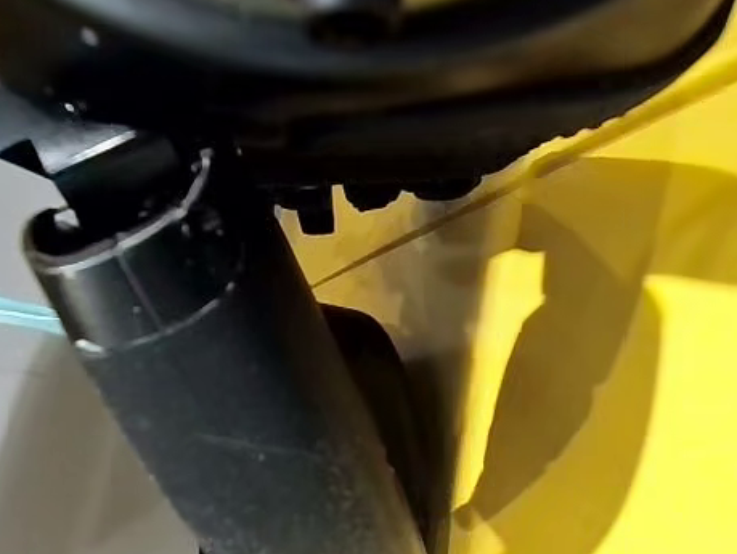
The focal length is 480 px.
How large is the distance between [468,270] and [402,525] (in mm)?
86

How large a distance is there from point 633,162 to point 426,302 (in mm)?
71

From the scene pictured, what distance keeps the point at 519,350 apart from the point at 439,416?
0.033 metres

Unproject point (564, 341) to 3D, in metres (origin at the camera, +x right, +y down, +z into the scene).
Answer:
(0.044, 0.015, 0.113)

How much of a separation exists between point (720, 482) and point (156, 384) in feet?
0.289

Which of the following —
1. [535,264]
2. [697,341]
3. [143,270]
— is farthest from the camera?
[535,264]

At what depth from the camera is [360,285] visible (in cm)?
20.6

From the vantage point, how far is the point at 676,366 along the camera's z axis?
0.092m

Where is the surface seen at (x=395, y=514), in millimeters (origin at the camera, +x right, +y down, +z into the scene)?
(4, 38, 76)

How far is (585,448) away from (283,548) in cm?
6.6

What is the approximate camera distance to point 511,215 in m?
0.139

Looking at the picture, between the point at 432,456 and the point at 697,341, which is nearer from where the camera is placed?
the point at 697,341

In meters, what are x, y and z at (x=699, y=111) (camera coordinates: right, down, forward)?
(0.062, -0.031, 0.103)

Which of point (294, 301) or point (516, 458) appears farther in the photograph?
point (516, 458)

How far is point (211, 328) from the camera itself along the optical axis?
0.056 metres

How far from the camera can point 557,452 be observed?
0.107 m

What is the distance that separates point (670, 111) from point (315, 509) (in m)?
0.103

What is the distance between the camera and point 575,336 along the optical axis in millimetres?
111

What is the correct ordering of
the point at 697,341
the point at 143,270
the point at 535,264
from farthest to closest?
1. the point at 535,264
2. the point at 697,341
3. the point at 143,270

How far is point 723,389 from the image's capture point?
8.5 cm

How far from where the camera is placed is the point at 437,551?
0.414ft

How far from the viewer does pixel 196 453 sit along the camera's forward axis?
0.196 ft
